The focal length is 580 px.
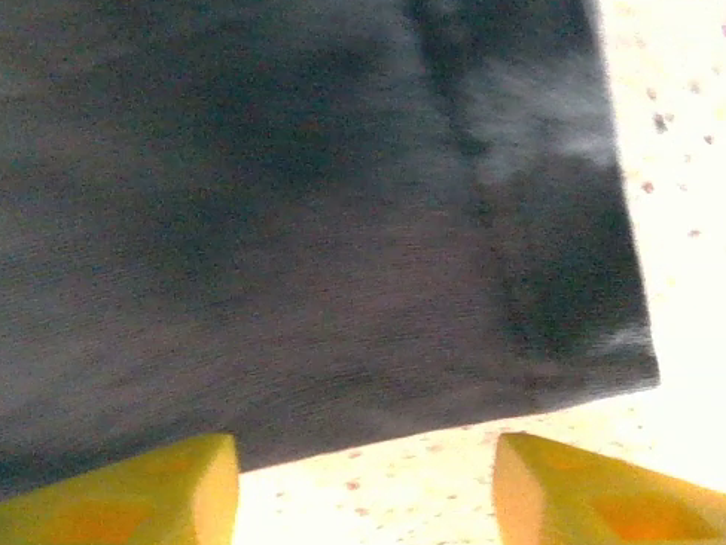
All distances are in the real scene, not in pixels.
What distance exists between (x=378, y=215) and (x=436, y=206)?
10mm

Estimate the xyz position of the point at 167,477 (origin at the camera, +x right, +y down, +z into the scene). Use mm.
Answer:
(-25, 26, 76)

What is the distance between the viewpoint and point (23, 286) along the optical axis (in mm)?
112

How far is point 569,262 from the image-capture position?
11.0 centimetres

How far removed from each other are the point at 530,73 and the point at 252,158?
0.047 m

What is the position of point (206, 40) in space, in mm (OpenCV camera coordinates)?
(-24, -36, 87)

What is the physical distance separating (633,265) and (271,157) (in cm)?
7.0

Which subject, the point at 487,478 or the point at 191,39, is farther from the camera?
the point at 487,478

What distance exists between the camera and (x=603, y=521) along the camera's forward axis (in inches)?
2.61

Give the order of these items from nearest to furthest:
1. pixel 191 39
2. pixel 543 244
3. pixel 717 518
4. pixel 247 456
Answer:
1. pixel 717 518
2. pixel 191 39
3. pixel 543 244
4. pixel 247 456

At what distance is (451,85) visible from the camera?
0.301 feet

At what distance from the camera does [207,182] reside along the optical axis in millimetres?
100

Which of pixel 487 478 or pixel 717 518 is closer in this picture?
pixel 717 518

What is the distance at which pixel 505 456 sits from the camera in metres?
0.089

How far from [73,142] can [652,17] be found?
0.310 ft

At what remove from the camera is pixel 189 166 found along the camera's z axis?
3.88 inches

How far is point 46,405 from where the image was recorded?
129 millimetres

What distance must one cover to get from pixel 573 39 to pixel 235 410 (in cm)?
9.9

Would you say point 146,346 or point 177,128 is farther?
point 146,346

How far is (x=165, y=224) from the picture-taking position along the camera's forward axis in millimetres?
105

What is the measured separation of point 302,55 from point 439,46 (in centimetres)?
2.1

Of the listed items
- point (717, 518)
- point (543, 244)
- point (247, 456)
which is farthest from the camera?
point (247, 456)

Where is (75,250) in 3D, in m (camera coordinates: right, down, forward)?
(-0.054, -0.004, 0.108)
